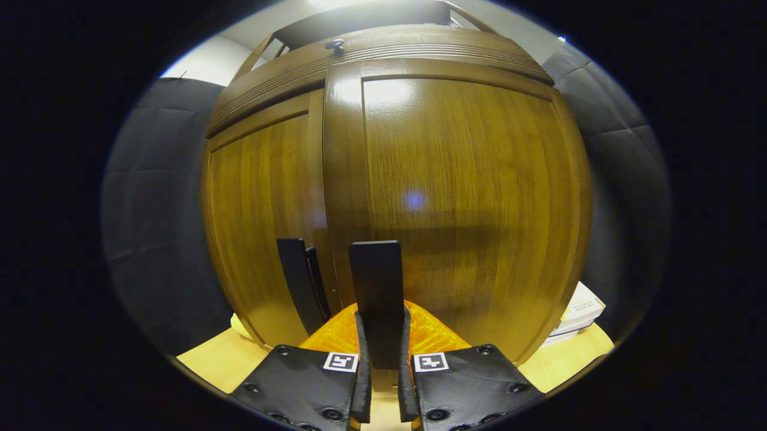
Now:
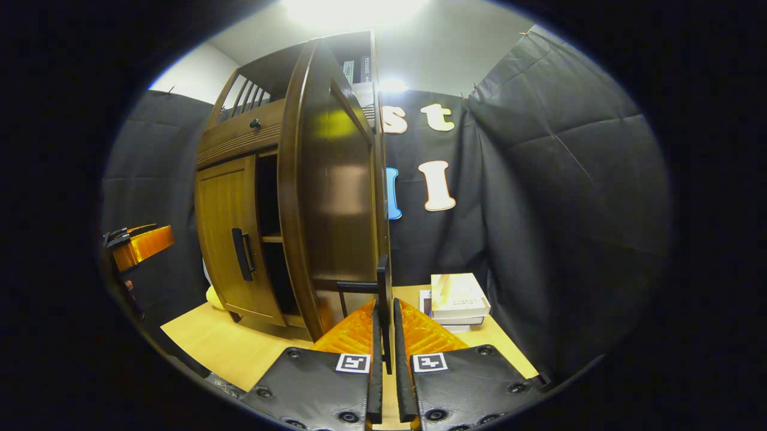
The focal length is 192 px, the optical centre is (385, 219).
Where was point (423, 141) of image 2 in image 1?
hidden
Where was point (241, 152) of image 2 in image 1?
[299, 87]
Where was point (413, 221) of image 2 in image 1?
hidden
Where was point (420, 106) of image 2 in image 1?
hidden
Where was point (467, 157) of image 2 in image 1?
hidden
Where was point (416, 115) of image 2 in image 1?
hidden
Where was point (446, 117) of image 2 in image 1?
hidden
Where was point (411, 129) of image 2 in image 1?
hidden
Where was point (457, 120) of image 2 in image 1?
hidden
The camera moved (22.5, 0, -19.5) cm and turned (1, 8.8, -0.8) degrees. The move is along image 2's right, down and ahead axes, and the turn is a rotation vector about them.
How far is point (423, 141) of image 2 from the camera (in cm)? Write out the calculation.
In image 1: hidden, so can't triangulate
Estimated depth ≈ 105.5 cm
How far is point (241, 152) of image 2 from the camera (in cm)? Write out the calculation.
In image 1: (299, 87)
Lens distortion: too large to triangulate
Estimated depth ≈ 34.5 cm
